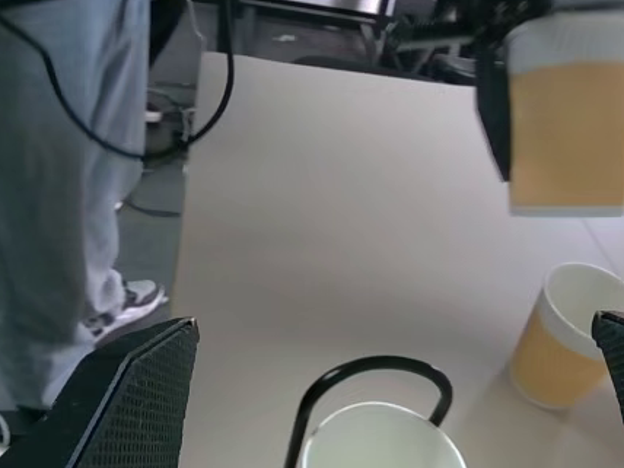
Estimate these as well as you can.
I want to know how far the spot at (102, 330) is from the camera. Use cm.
120.1 cm

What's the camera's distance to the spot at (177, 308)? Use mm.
400 mm

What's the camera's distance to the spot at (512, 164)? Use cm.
27.2 cm

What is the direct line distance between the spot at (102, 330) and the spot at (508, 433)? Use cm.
100.6 cm

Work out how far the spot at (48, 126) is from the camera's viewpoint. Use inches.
23.7 in

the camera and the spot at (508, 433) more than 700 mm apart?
no

